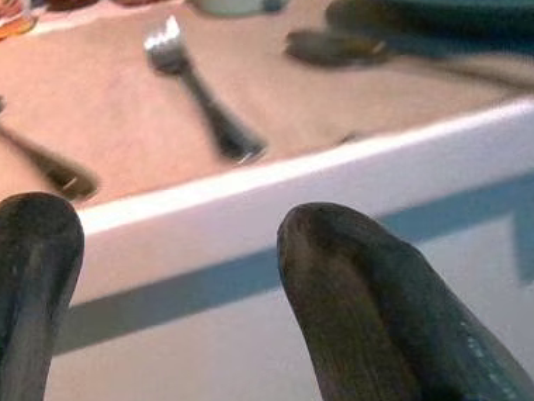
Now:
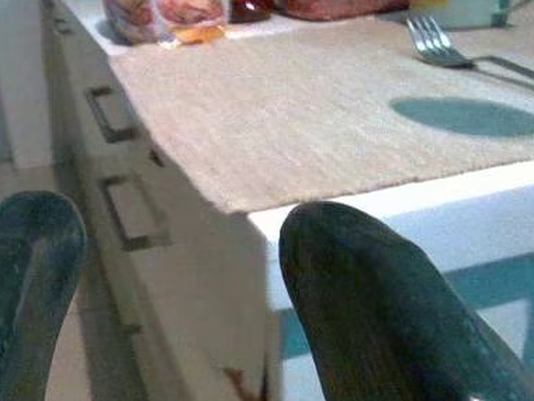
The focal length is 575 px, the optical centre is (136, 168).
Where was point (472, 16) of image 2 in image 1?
[243, 2]
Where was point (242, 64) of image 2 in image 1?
[5, 70]
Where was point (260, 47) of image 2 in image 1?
[41, 46]
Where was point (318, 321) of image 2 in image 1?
on the gripper
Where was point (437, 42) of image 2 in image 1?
[171, 44]
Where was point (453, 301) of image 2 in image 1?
on the gripper
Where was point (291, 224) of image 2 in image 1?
on the gripper
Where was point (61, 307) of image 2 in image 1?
on the gripper
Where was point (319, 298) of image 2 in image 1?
on the gripper
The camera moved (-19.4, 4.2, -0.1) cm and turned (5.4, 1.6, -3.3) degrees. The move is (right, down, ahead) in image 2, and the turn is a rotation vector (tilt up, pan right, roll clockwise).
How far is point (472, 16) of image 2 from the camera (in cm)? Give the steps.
In image 1: (243, 2)
Lens distortion: small
With the camera's turn undone = (243, 2) rotated by (-5.4, -1.6, 3.3) degrees = (232, 66)
Shift in x = 232 - 472 = -240 px
Pixels from centre = 232 - 136 = 96 px
Depth = (focal length * move right - pixels from centre * move ahead) / shift = (575 * (-19.4) - 96 * (-0.1)) / (-240) = (-11155 - (-9.6)) / (-240) = -11145.4 / (-240) = 46.4 cm
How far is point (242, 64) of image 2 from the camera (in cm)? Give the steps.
In image 1: (5, 70)
Lens distortion: small
With the camera's turn undone = (5, 70) rotated by (-5.4, -1.6, 3.3) degrees = (-6, 117)
Shift in x = -6 - 242 = -248 px
Pixels from centre = -6 - 136 = -142 px
Depth = (focal length * move right - pixels from centre * move ahead) / shift = (575 * (-19.4) - (-142) * (-0.1)) / (-248) = (-11155 - 14.2) / (-248) = -11169.2 / (-248) = 45.0 cm
